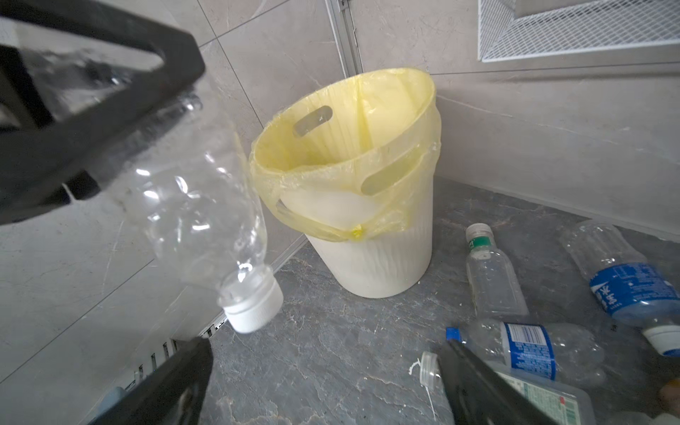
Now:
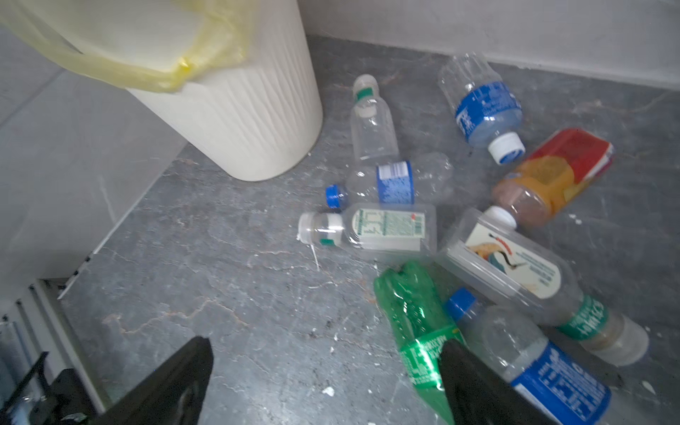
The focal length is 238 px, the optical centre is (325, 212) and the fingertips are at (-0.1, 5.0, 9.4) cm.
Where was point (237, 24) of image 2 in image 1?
[406, 211]
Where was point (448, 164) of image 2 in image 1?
[596, 344]
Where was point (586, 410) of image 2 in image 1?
out of view
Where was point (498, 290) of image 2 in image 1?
out of view
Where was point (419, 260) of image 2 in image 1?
out of view
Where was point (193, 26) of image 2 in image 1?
[374, 208]
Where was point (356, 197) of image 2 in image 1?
[484, 352]
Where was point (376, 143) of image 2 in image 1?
[503, 300]
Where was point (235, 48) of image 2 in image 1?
[400, 224]
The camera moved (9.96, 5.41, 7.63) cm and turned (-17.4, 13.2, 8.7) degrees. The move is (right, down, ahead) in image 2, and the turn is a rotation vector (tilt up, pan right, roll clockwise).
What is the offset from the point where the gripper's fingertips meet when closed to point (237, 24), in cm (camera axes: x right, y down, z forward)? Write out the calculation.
Same point in image 1: (406, 211)
Lens distortion: small
Corrected for the turn = (406, 211) rotated by (17.4, -13.2, -8.7) degrees = (344, 130)
Parallax in x = 344 - 237 = 107 px
Pixels from centre = 344 - 325 = 19 px
Depth = (focal length × move right - pixels from centre × move ahead) / parallax = (238 × 9.96 - 19 × 7.63) / 107 = (2370.48 - 144.97) / 107 = 2225.51 / 107 = 20.8 cm
Right of the camera ≈ -7.6 cm
Down from the camera ≈ -15.4 cm
Offset = (right, down, depth) - fingertips = (-7.6, -15.4, 20.8) - (-0.1, 5.0, 9.4) = (-7.5, -20.4, 11.4) cm
Between the fingers? no
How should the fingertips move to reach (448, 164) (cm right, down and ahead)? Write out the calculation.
Same point in image 1: (596, 344)
Lens distortion: small, but non-square pixels can throw off triangulation
Estimated depth ≈ 27.2 cm
Right of the camera ≈ 14.1 cm
Down from the camera ≈ -5.2 cm
Offset = (right, down, depth) - fingertips = (14.1, -5.2, 27.2) - (-0.1, 5.0, 9.4) = (14.2, -10.2, 17.8) cm
Between the fingers? no
